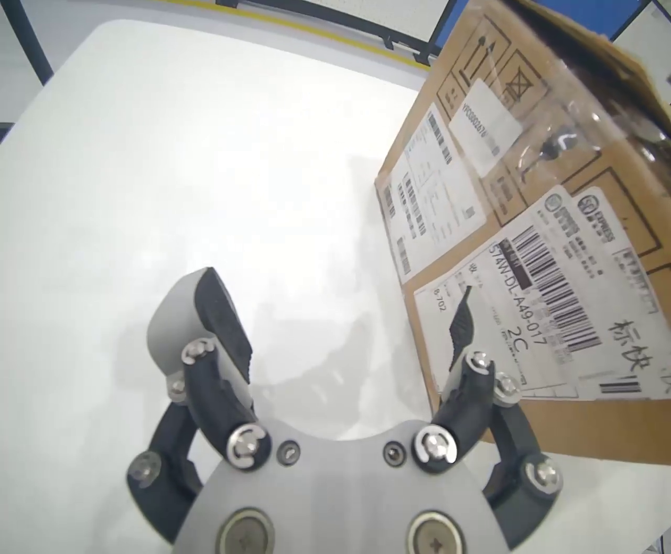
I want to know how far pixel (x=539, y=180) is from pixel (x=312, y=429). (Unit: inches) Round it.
7 in
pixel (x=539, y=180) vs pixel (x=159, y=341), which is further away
pixel (x=539, y=180)
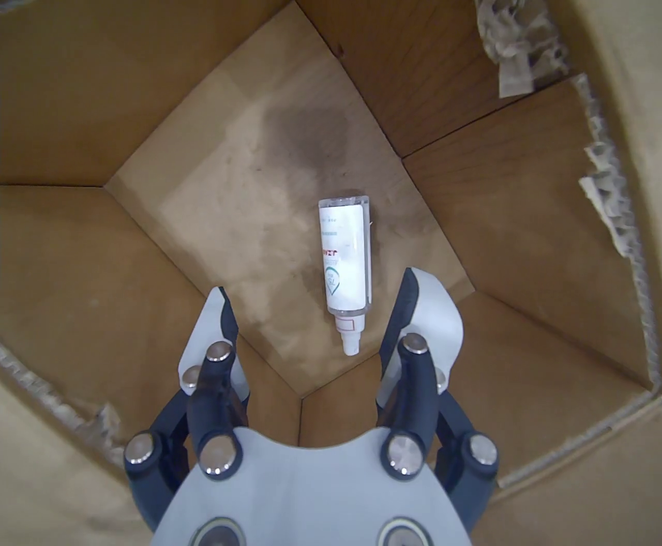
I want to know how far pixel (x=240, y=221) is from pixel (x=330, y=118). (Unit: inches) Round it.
5 in
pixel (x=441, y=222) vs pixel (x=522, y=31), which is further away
pixel (x=441, y=222)
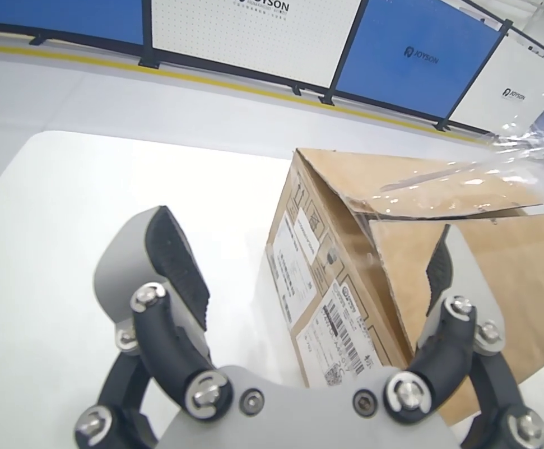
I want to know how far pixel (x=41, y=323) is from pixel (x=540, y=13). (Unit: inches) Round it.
253 in
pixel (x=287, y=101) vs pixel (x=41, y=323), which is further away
pixel (x=287, y=101)
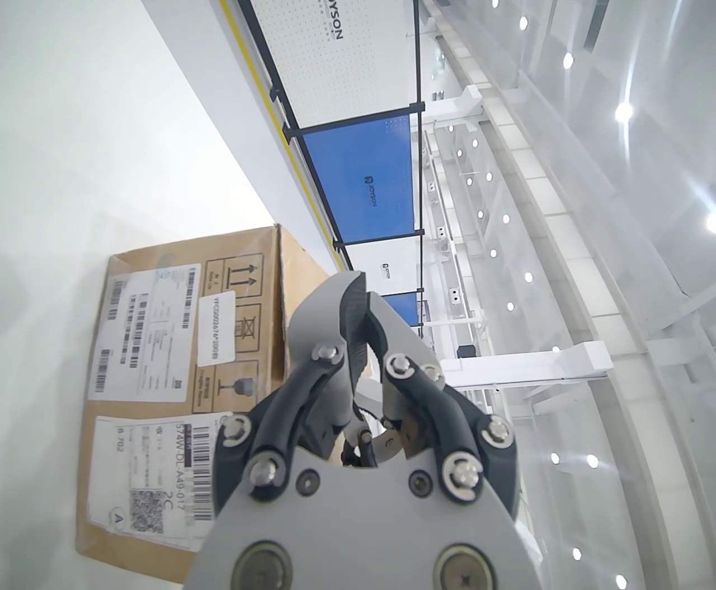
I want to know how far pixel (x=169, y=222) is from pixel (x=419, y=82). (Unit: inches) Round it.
93 in
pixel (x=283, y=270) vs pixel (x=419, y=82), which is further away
pixel (x=419, y=82)
